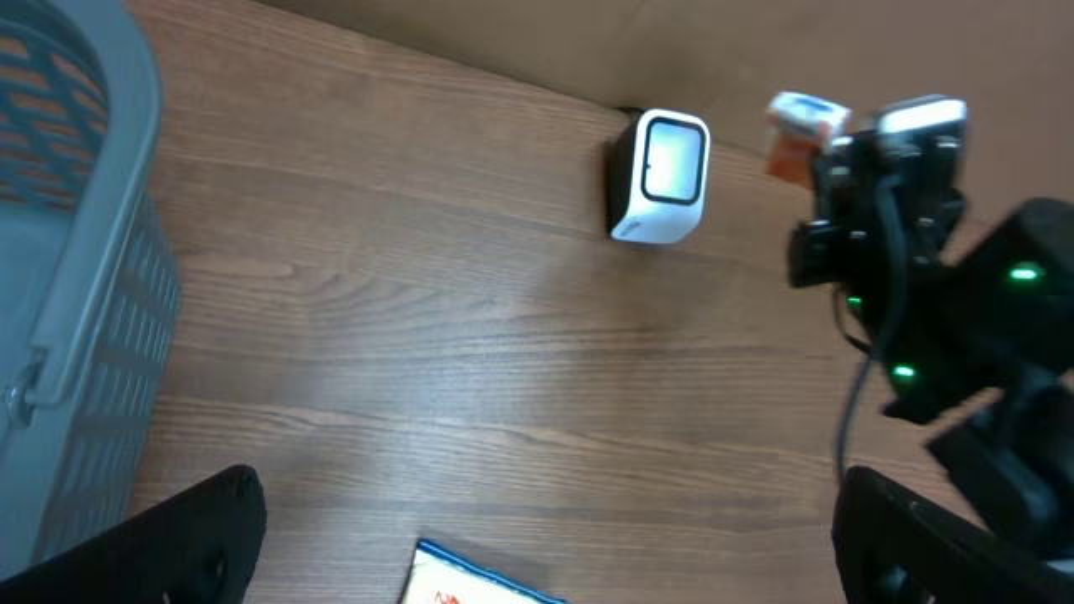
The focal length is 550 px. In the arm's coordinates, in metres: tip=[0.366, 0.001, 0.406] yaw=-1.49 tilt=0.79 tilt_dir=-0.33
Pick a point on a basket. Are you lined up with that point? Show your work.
Basket: pixel (88, 260)
Spot straight below the gripper: (357, 451)
Gap right in the picture ≈ -0.122 m
Gap up in the picture ≈ 0.073 m
Picture right, in the arm's axes = (cos(yaw), sin(yaw)) = (cos(-1.49), sin(-1.49)) = (0.081, -0.997)
Picture up, in the arm's axes = (-sin(yaw), cos(yaw)) = (0.997, 0.081)
Move = gap right × picture right + gap up × picture up = -0.122 × (0.081, -0.997) + 0.073 × (0.997, 0.081) = (0.063, 0.128) m
New position = tip + move = (0.366, 0.001) + (0.063, 0.128) = (0.429, 0.129) m
Length of the move = √(0.063² + 0.128²) = 0.143 m
Lined up (within 0.02 m)? 0.143 ≥ 0.02, so no
